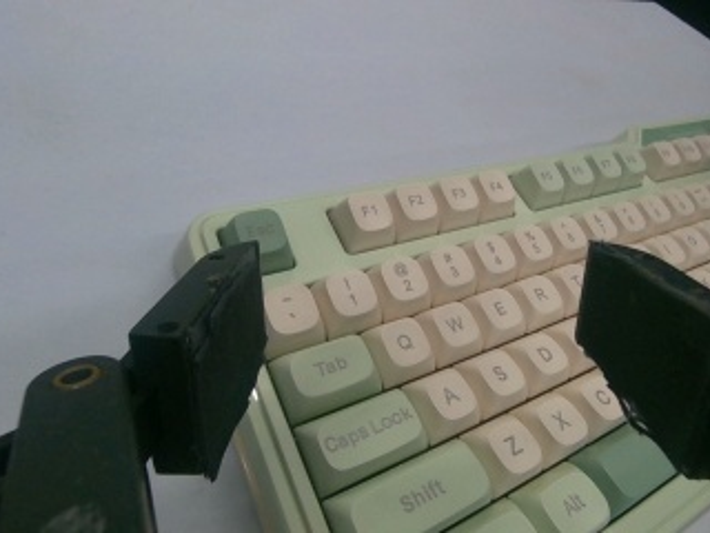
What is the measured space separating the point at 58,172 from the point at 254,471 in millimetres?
144

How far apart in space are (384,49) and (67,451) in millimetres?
309

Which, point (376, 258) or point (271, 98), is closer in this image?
point (376, 258)

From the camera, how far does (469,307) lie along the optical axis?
15.5cm

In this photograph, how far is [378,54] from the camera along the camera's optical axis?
1.007 feet

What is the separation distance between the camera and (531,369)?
0.144 meters

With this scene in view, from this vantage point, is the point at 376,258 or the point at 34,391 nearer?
the point at 34,391

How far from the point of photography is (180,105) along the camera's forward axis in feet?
0.762

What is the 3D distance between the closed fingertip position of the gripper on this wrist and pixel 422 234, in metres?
0.060

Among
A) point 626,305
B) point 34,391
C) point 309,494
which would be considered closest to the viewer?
point 34,391

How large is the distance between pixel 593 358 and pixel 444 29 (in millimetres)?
320

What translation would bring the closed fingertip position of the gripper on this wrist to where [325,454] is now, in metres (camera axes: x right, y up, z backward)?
(-0.021, -0.043, -0.004)

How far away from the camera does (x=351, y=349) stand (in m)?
0.133

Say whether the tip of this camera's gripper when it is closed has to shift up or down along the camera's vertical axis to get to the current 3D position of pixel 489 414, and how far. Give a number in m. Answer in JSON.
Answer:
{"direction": "down", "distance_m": 0.040}

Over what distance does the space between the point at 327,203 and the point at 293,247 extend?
0.94 inches

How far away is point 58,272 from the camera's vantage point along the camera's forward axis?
165 mm

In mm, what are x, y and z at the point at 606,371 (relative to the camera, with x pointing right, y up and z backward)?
(49, -20, -91)

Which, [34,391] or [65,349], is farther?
[65,349]

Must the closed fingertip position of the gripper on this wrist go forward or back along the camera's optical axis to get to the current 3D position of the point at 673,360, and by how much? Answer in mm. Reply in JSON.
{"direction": "back", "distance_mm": 37}

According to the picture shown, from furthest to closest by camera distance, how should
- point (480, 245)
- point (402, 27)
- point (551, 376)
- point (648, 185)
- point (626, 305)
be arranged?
point (402, 27)
point (648, 185)
point (480, 245)
point (551, 376)
point (626, 305)

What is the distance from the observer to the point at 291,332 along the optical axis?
5.13 inches

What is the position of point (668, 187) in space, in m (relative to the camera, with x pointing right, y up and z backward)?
(0.154, 0.039, -0.229)

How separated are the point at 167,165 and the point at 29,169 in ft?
0.162

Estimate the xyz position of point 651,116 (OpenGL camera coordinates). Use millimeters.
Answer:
(217, 110, -342)

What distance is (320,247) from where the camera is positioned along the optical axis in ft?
0.518

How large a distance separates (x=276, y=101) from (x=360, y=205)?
12.1 centimetres

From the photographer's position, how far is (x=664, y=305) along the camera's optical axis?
77mm
